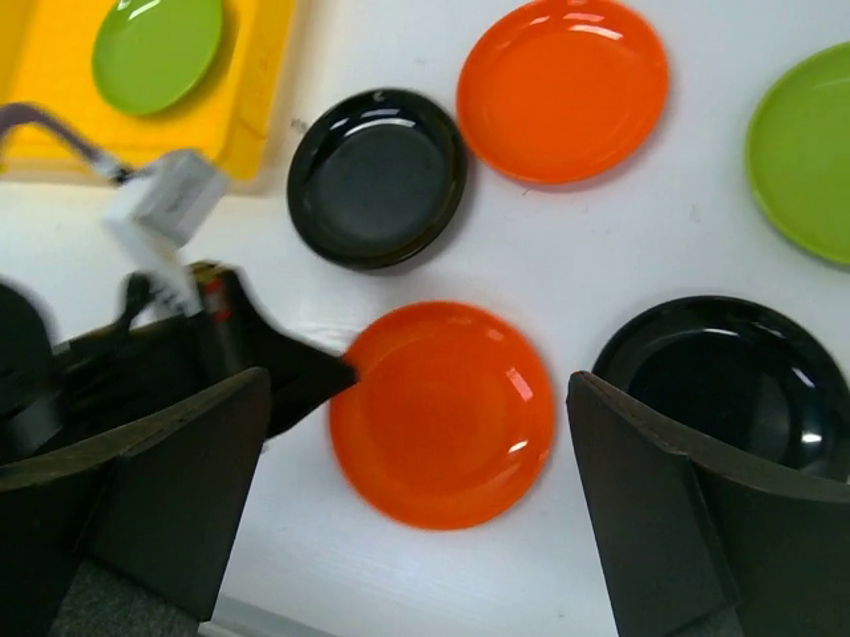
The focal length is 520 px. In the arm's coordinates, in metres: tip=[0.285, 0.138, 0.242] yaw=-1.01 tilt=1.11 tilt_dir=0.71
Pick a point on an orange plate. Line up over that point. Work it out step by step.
Orange plate: at (445, 416)
Going straight down, the gripper lands at: (525, 408)
Offset right in the picture: about -0.057 m
Offset up in the picture: about -0.004 m
Picture right, in the arm's axes = (cos(yaw), sin(yaw)) = (cos(-1.01), sin(-1.01)) = (0.532, -0.847)
Picture up, in the arm's axes = (-sin(yaw), cos(yaw)) = (0.847, 0.532)
Move = offset right * picture right + offset up * picture up = -0.057 * (0.532, -0.847) + (-0.004) * (0.847, 0.532) = (-0.034, 0.046) m
Target = tip + move = (0.285, 0.138) + (-0.034, 0.046) = (0.251, 0.184) m
Length of the move = sqrt((-0.034)^2 + 0.046^2) = 0.057 m
Lined up already (within 0.02 m)? 0.057 >= 0.02, so no
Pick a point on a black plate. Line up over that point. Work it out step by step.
Black plate: at (379, 177)
Going straight down, the gripper lands at: (525, 408)
Offset right in the picture: about -0.109 m
Offset up in the picture: about 0.182 m
Picture right, in the arm's axes = (cos(yaw), sin(yaw)) = (cos(-1.01), sin(-1.01)) = (0.532, -0.847)
Picture up, in the arm's axes = (-sin(yaw), cos(yaw)) = (0.847, 0.532)
Move = offset right * picture right + offset up * picture up = -0.109 * (0.532, -0.847) + 0.182 * (0.847, 0.532) = (0.096, 0.189) m
Target = tip + move = (0.285, 0.138) + (0.096, 0.189) = (0.381, 0.327) m
Length of the move = sqrt(0.096^2 + 0.189^2) = 0.212 m
Lined up already (within 0.02 m)? 0.212 >= 0.02, so no
